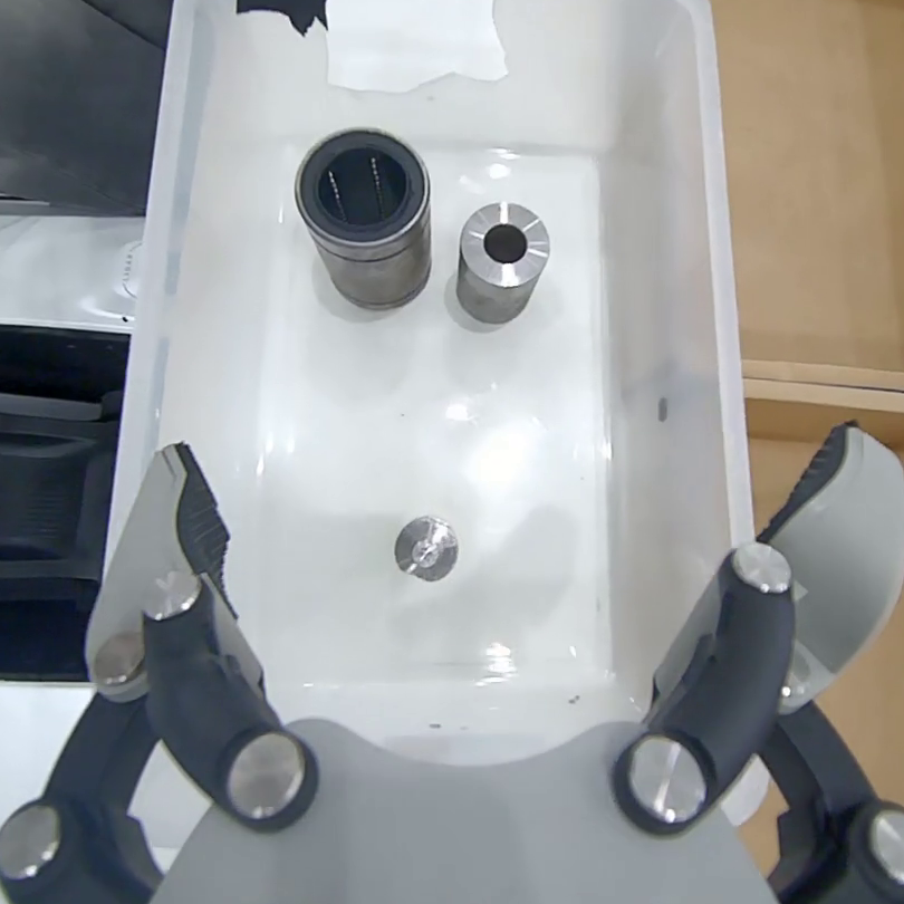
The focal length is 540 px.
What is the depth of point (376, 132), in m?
0.21
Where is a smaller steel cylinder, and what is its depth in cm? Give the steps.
Pixel: (501, 241)
Edge pixels: (459, 259), (545, 266)
Span in pixels = √((545 - 459)² + (266 - 259)²) = 86 px
Physical span ≈ 3.6 cm
Depth = focal length × physical span / span in pixels = 540 × 3.6 / 86 = 22.6 cm
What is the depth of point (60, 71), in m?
0.42
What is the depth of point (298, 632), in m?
0.24
